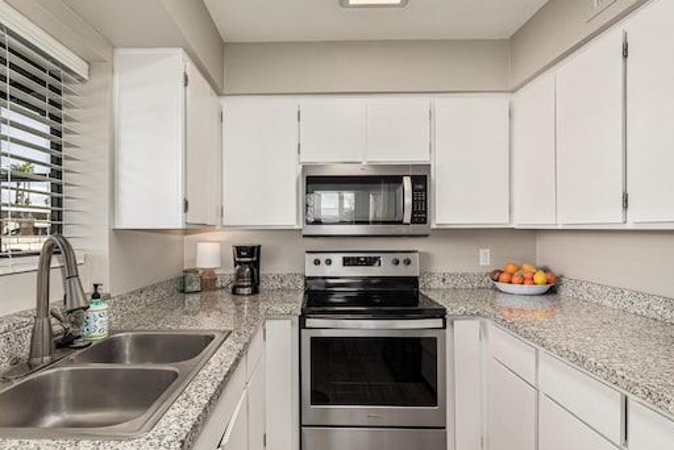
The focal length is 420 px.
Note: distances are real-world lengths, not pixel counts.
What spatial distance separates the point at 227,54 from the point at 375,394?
2157mm

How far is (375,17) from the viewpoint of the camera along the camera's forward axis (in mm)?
2318

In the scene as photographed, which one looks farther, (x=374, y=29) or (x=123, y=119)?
(x=374, y=29)

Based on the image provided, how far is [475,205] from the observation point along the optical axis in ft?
8.61

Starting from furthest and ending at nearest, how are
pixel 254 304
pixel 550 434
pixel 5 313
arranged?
pixel 254 304 → pixel 550 434 → pixel 5 313

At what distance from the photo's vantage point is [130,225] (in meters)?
1.86

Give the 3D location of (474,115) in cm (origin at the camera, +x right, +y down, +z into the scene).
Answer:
(82, -67, 262)

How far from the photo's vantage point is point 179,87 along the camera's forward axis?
6.19 feet

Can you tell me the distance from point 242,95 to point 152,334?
1589 millimetres

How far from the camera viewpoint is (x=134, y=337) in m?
1.61

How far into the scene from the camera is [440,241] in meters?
2.91

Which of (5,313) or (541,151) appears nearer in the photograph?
(5,313)

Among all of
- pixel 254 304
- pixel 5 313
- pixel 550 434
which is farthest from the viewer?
pixel 254 304

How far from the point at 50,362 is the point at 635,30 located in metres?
2.34

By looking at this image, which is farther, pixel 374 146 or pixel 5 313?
pixel 374 146

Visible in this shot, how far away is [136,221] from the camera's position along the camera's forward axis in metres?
1.87

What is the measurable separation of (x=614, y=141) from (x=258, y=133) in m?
1.78

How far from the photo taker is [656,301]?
1953 millimetres

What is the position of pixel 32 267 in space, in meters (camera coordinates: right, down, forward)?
(-1.09, 0.15, 1.43)

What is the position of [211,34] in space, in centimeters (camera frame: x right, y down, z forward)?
(-69, -105, 226)

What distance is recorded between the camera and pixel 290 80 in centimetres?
258

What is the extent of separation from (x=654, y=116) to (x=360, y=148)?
4.60 ft

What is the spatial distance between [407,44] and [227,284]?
6.36 feet
